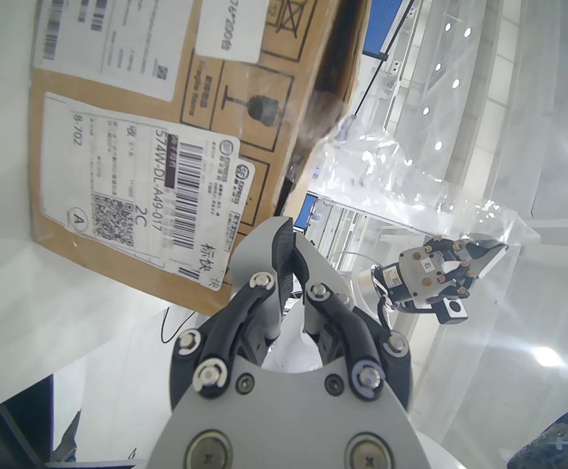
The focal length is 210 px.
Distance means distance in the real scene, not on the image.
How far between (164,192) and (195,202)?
0.018m

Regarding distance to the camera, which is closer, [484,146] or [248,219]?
[248,219]

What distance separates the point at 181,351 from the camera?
0.222 feet

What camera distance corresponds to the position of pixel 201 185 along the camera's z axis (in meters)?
0.106

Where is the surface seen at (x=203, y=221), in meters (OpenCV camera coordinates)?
(-0.046, -0.007, 0.111)

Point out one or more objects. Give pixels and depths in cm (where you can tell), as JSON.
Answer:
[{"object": "bag", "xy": [400, 185]}, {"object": "box", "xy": [132, 112], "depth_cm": 9.9}]

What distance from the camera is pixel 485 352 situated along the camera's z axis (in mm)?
3435

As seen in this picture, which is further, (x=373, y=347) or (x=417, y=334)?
(x=417, y=334)

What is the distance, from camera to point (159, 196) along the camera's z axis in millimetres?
110

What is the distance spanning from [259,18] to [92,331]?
0.319 meters

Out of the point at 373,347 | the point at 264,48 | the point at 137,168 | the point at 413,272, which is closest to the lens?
the point at 373,347

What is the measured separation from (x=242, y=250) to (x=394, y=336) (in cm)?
6.9

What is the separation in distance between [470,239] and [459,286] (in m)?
0.059

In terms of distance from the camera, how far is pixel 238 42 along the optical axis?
0.284 ft

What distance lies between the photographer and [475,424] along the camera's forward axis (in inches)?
121.82

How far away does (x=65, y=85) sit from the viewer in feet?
0.325

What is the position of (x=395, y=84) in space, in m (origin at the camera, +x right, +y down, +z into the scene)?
(2.483, -3.568, 4.845)

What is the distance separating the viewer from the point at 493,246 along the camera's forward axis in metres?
0.234
